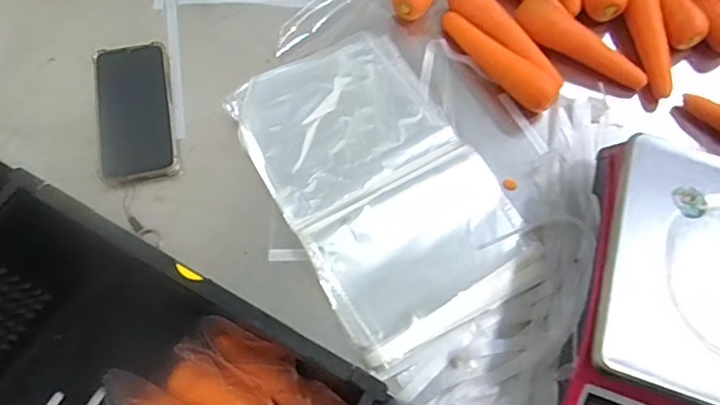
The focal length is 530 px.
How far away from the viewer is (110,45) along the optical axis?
1.990ft

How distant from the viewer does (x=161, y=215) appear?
53.5 cm

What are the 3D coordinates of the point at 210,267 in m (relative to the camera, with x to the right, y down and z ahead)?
(-0.146, 0.064, 0.523)

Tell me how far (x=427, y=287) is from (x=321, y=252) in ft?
0.349

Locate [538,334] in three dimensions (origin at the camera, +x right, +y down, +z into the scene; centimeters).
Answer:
(16.9, 12.5, 50.6)

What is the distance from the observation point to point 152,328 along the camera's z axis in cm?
62.8

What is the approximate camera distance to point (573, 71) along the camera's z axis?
0.630 metres

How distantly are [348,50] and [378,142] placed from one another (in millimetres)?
134

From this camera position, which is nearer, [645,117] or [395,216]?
[395,216]

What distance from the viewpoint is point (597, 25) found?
69.3 cm

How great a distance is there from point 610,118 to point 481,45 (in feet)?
0.567

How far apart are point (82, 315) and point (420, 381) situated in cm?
41.3

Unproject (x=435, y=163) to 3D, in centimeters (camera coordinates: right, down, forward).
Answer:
(8.1, -4.1, 56.8)

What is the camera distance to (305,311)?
1.660ft

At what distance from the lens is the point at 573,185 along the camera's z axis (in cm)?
57.9

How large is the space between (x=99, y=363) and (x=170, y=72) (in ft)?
1.142

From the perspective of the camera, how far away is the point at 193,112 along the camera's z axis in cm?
58.6

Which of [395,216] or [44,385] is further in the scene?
[44,385]

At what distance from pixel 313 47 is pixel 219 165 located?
18.6 centimetres

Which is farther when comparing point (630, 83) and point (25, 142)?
point (630, 83)

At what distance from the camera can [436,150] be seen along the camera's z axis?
589 mm
